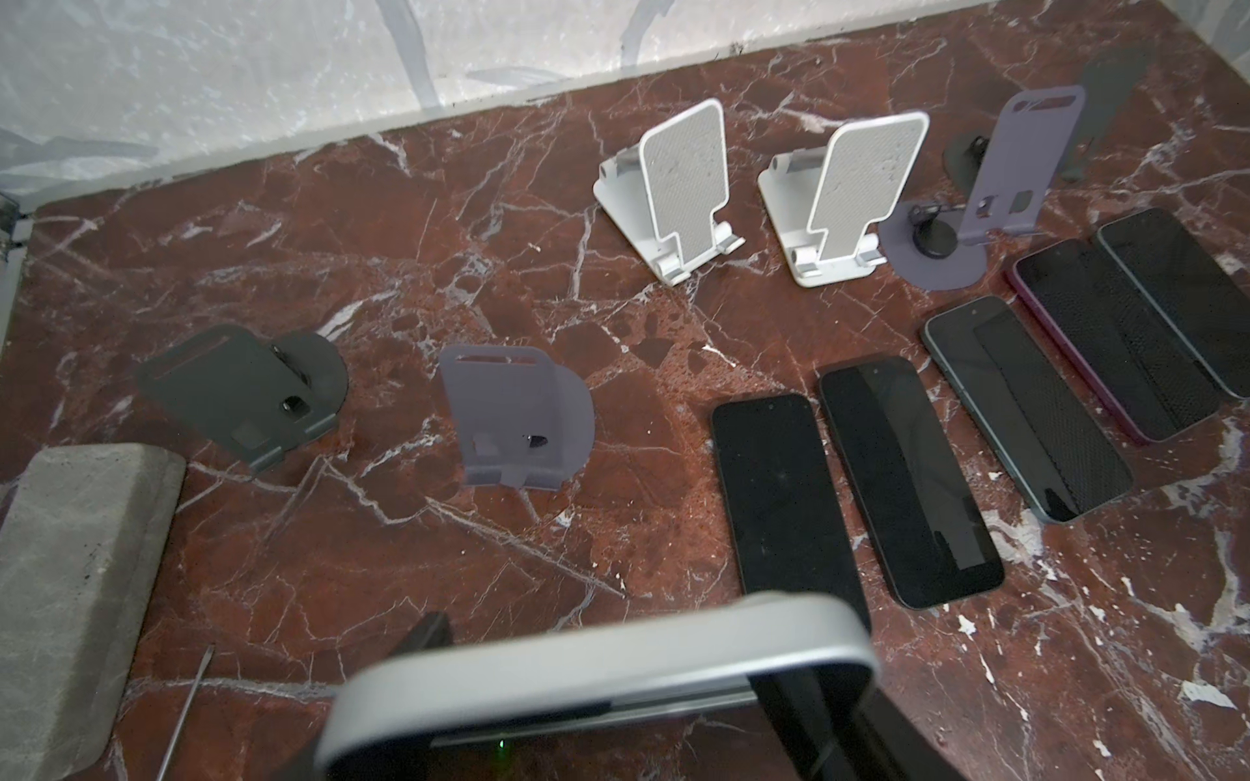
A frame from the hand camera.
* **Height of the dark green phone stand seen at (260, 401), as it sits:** 7.9cm.
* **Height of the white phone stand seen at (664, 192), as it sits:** 9.3cm.
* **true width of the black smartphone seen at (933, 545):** 7.3cm.
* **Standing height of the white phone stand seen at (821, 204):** 9.7cm.
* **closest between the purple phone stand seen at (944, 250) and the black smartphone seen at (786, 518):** The black smartphone.
